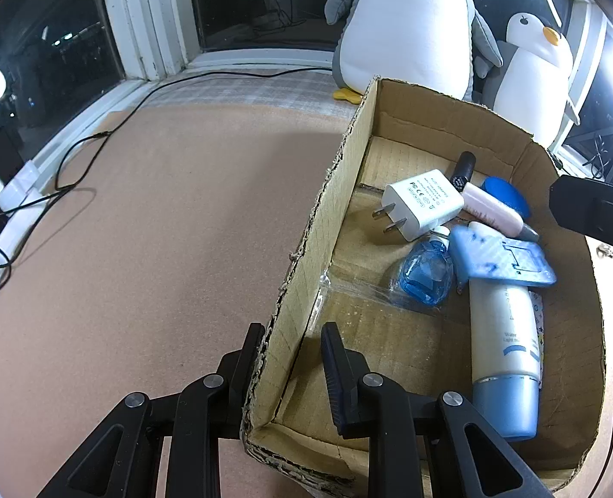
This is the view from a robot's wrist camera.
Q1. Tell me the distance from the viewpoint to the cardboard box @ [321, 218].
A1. 10.7 centimeters

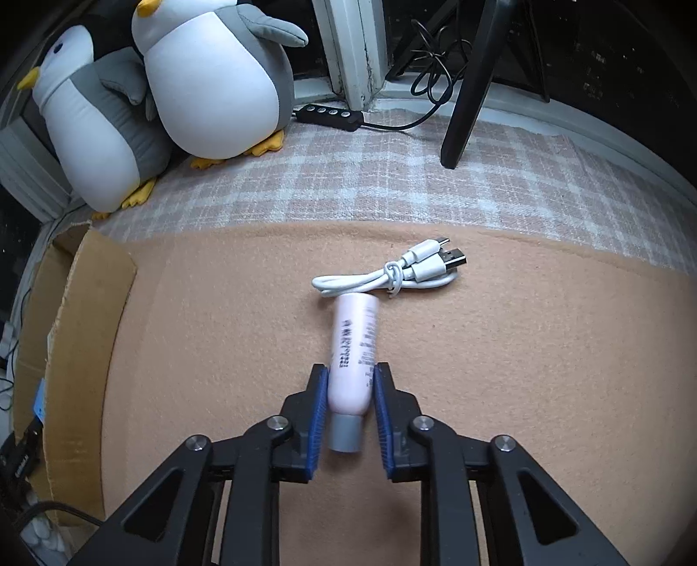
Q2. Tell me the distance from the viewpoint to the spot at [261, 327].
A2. 14.5 centimeters

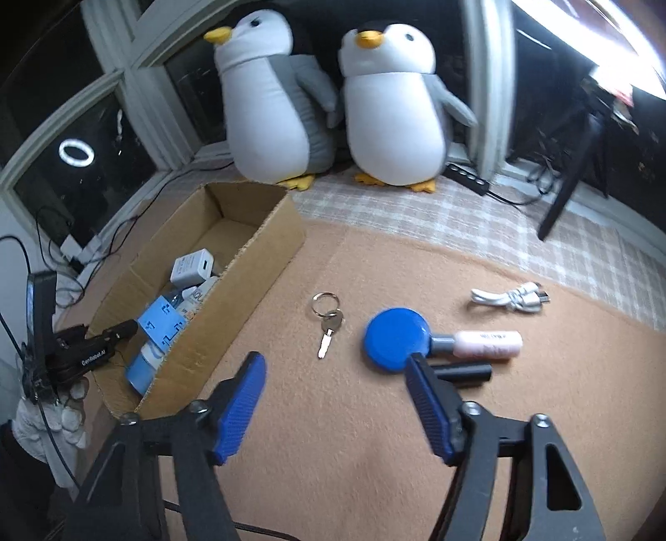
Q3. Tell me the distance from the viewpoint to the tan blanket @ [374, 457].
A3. 14.9 centimeters

